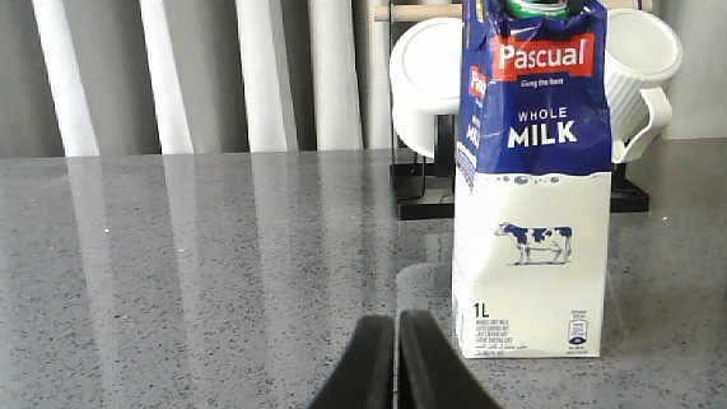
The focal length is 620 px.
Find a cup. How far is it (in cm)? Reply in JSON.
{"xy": [643, 49], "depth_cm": 48.5}
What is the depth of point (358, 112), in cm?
76.0
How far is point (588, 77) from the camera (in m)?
0.293
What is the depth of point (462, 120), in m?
0.355
